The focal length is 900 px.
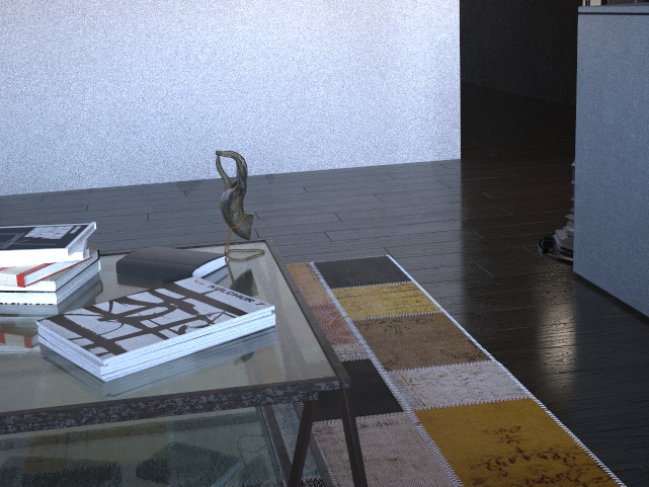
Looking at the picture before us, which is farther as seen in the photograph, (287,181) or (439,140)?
(439,140)

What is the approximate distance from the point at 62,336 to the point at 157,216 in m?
2.69

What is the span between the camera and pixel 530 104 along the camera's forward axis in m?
7.15

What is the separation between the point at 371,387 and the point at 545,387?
0.40 metres

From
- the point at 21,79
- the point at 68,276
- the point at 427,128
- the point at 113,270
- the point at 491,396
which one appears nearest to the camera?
the point at 68,276

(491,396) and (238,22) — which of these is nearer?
(491,396)

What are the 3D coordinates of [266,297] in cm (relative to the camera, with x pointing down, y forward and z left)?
(9, 156, 10)

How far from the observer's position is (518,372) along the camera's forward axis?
2.23m

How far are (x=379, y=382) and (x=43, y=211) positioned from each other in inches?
99.4

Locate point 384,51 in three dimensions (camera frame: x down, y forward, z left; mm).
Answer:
(-1026, 4779, -318)

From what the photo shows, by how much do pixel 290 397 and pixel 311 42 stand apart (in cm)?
368

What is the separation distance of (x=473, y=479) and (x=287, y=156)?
10.7ft

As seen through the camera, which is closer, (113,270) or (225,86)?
(113,270)

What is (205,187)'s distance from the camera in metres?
4.54

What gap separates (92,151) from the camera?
4.60m

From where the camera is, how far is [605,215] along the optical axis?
268cm

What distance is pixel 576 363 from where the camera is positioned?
7.42 ft

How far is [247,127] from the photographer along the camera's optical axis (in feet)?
15.5

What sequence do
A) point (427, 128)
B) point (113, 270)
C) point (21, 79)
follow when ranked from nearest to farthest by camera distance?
point (113, 270) < point (21, 79) < point (427, 128)

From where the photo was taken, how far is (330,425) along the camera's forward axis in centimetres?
196

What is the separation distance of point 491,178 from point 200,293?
3.16 m

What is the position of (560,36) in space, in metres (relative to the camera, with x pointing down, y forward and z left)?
(-1.60, 7.02, -1.82)

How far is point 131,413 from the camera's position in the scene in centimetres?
120
